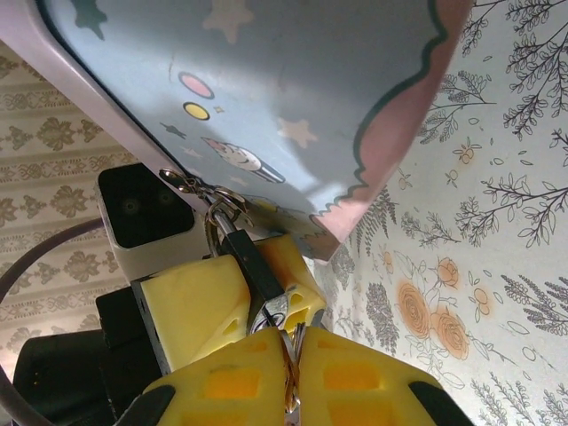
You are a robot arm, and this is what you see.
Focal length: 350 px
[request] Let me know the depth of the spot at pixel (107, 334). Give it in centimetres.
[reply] 15.1 centimetres
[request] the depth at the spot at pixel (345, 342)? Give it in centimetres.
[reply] 7.9 centimetres
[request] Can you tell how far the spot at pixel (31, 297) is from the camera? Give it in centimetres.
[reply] 72.1 centimetres
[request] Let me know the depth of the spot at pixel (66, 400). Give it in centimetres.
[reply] 18.9 centimetres
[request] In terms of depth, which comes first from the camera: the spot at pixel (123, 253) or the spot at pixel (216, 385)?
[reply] the spot at pixel (216, 385)
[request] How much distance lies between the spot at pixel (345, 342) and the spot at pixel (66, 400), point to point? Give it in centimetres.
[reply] 18.9 centimetres
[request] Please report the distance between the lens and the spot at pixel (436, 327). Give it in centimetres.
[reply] 22.1 centimetres
